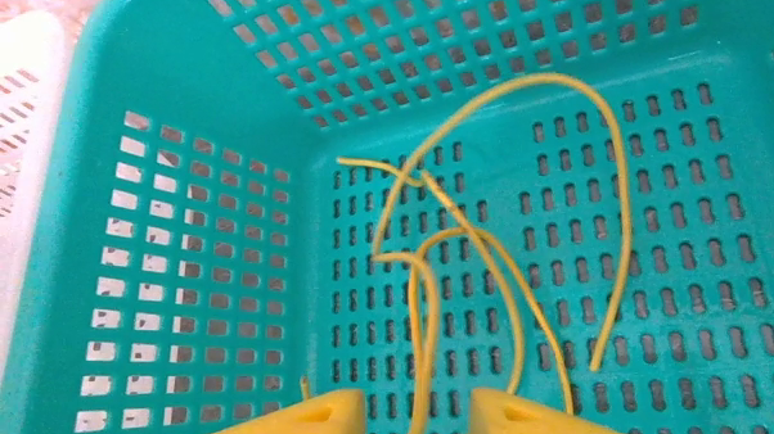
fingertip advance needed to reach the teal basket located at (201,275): 9.8 centimeters
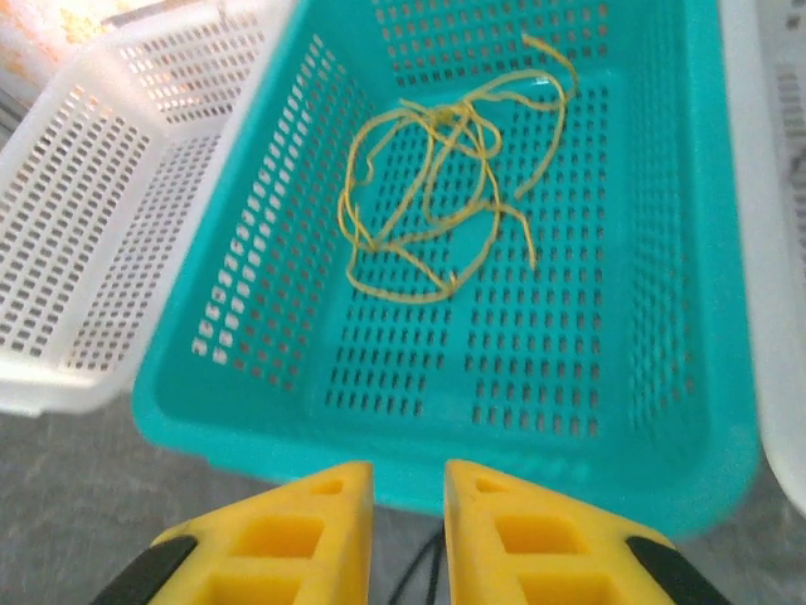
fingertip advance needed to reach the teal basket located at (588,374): 15.6 centimeters
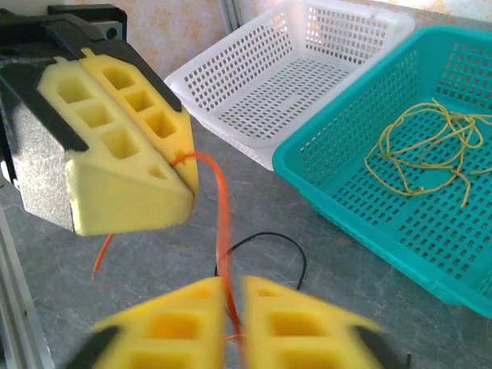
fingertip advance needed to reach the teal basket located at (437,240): 22.4 centimeters
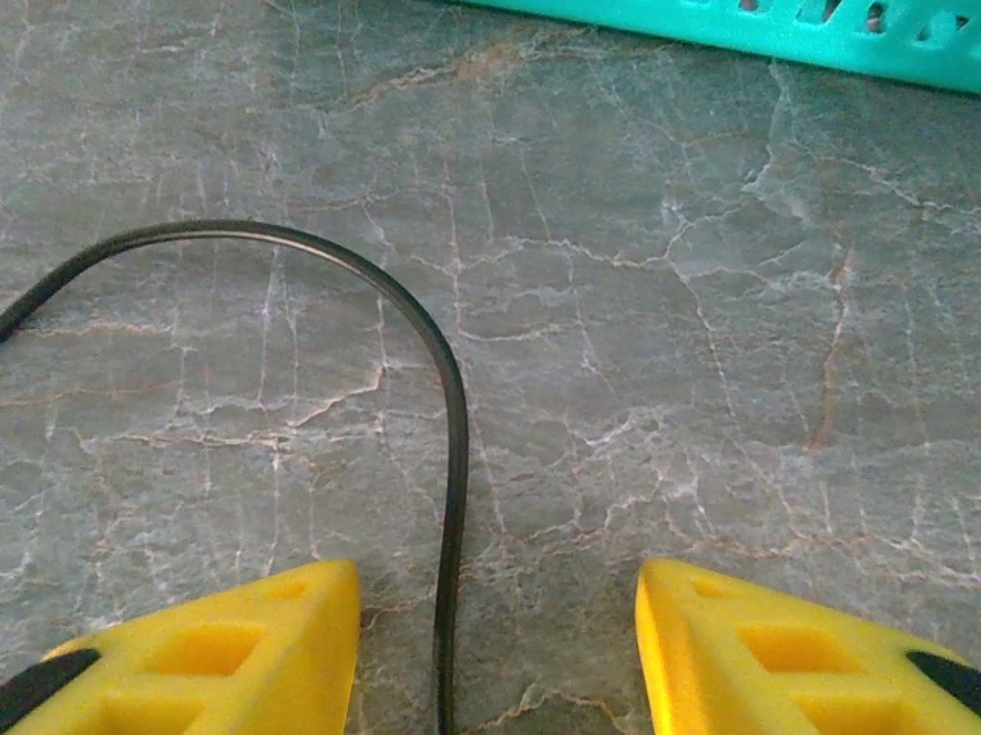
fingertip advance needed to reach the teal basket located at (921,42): 5.5 centimeters
